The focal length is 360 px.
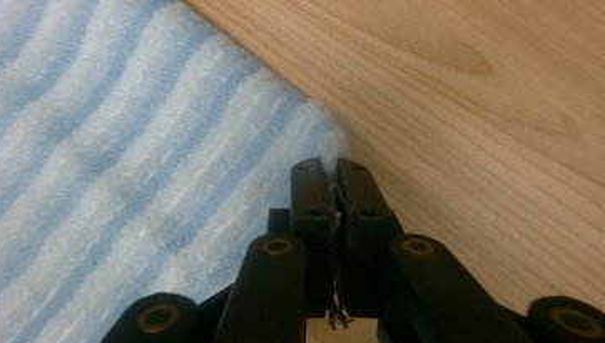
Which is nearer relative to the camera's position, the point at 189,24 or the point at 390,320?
the point at 390,320

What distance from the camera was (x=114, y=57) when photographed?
129 millimetres

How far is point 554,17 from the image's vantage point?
0.456 feet

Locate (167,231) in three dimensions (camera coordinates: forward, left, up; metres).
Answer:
(0.111, 0.042, -0.019)

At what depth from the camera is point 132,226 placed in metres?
0.11

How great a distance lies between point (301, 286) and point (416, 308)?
0.02 meters

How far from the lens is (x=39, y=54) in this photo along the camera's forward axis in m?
0.14

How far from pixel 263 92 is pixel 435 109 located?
64 millimetres

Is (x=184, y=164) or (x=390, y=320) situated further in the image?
(x=184, y=164)

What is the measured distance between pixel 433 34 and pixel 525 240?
8.2 cm

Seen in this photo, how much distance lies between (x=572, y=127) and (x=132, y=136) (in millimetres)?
156

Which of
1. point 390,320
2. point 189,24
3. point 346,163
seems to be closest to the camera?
point 390,320

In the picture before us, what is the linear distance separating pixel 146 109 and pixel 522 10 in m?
0.14

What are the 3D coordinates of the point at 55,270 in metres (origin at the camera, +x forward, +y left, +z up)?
(0.111, 0.078, -0.031)

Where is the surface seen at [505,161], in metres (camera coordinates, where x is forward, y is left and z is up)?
(0.132, -0.073, 0.004)

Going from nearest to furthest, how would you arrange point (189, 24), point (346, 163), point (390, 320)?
1. point (390, 320)
2. point (346, 163)
3. point (189, 24)

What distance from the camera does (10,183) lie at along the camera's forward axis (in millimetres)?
122

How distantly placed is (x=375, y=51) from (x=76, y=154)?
11.4cm

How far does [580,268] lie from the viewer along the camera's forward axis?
12.7 cm

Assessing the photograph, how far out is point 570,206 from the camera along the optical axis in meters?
0.13

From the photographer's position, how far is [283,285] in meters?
0.06

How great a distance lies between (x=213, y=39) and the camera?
4.88 inches

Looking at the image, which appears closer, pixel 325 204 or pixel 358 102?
pixel 325 204
